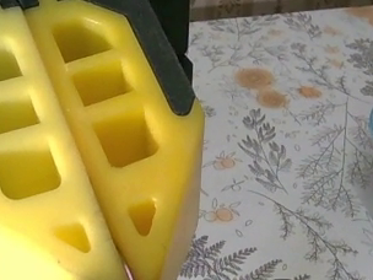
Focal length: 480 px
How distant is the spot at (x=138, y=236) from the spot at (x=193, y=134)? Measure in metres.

0.022 m

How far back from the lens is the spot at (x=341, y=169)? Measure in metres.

0.386 m

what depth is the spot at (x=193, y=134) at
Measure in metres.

0.089 m

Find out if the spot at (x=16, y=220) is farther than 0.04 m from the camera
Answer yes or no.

yes

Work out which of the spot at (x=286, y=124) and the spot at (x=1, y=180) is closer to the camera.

the spot at (x=1, y=180)

